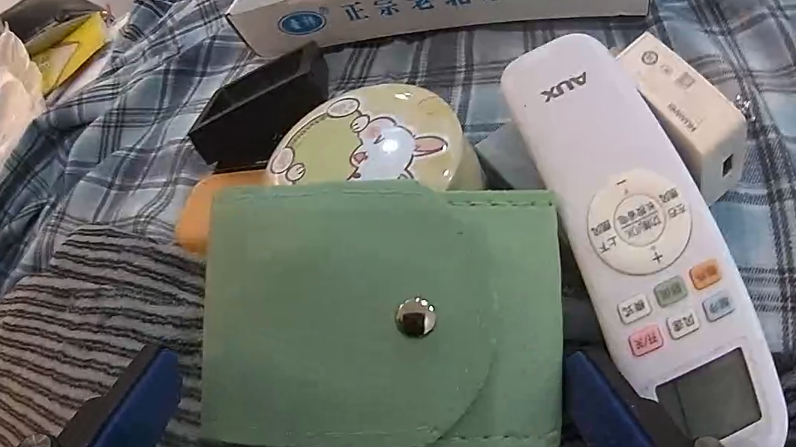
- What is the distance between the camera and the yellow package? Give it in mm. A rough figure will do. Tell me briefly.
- Depth: 450 millimeters.
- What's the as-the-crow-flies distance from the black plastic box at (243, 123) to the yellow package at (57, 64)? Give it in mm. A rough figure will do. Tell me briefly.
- Roughly 426 millimeters.
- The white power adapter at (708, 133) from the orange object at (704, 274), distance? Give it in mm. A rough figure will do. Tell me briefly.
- roughly 43 millimeters
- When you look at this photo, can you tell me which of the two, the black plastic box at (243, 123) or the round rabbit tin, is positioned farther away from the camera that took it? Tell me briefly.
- the black plastic box
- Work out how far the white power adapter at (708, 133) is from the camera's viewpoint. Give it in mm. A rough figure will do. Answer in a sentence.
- Its depth is about 104 millimeters.
